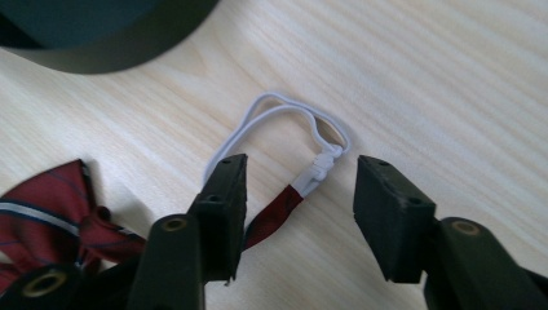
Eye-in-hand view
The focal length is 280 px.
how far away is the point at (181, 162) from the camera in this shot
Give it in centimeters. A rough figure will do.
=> 14 cm
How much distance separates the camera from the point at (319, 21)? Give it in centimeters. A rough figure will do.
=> 14 cm
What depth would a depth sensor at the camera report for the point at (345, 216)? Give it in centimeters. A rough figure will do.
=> 13 cm
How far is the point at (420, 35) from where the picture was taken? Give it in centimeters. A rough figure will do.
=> 13 cm
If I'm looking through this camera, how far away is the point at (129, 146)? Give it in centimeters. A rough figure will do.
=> 14 cm
